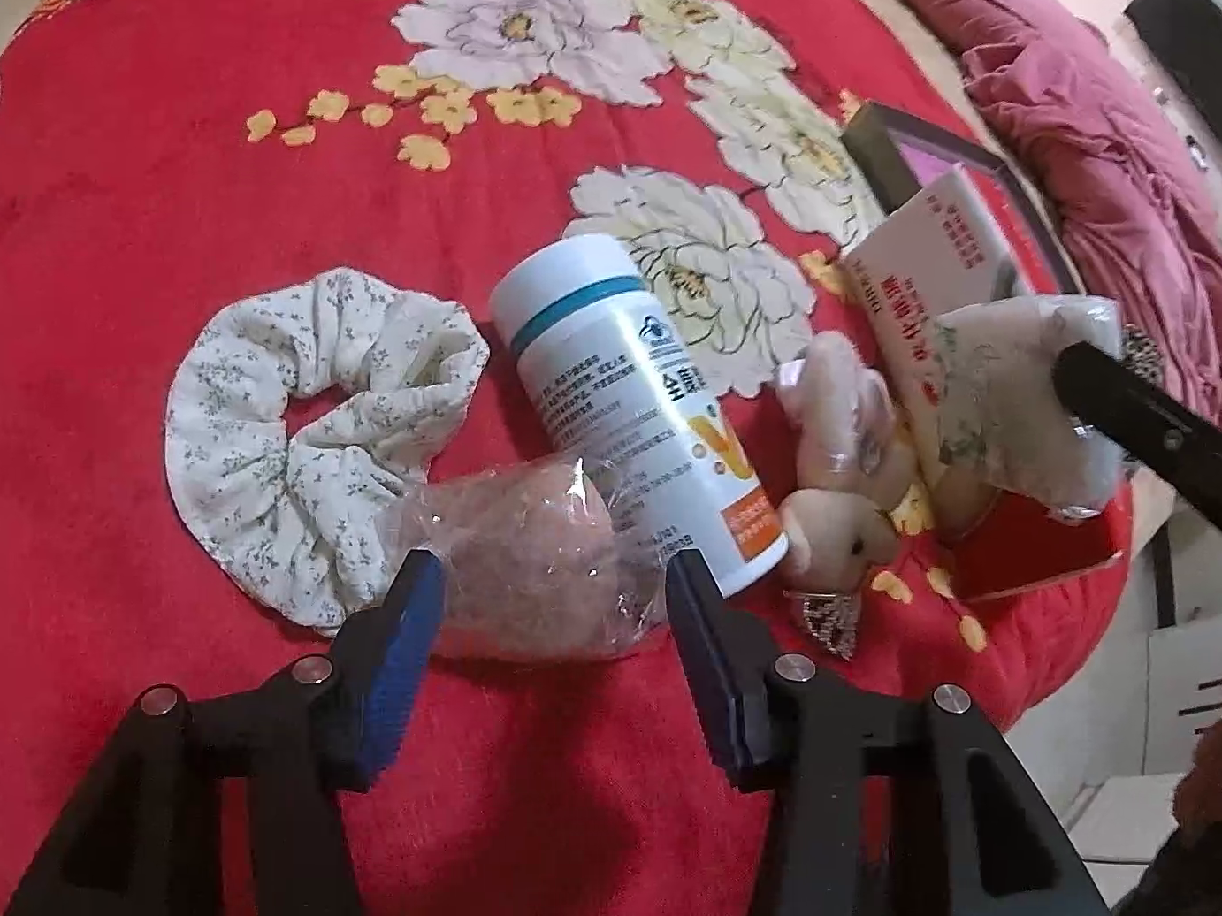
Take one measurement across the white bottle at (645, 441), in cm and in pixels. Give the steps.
Physical size ≈ 10.7 cm
Edge pixels: (538, 250), (732, 594)
Apparent size = sqrt((732 - 538)^2 + (594 - 250)^2) = 395 px
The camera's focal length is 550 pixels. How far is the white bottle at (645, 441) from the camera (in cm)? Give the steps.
Depth = focal length * physical size / apparent size = 550 * 10.7 / 395 = 14.9 cm
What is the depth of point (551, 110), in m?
0.23
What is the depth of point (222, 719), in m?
0.06
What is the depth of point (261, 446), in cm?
13.3
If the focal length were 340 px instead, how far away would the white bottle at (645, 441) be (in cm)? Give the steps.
Depth = focal length * physical size / apparent size = 340 * 10.7 / 395 = 9.2 cm
